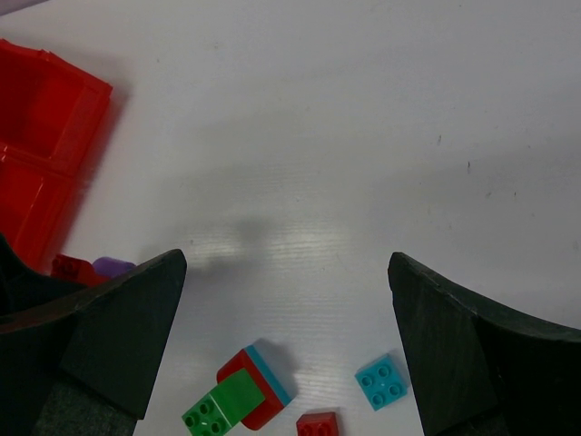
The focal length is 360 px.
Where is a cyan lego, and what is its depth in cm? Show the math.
Pixel: (381, 381)
Endpoints: (364, 392), (397, 374)
Span in the image = sqrt((397 - 364)^2 + (392 - 374)^2) = 38 px
True span: about 3.2 cm
Distance from the camera = focal length * true span / span in the image = 360 * 3.2 / 38 = 30.3 cm
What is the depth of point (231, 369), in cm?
32.1
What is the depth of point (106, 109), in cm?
45.8
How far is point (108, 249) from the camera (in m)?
0.42
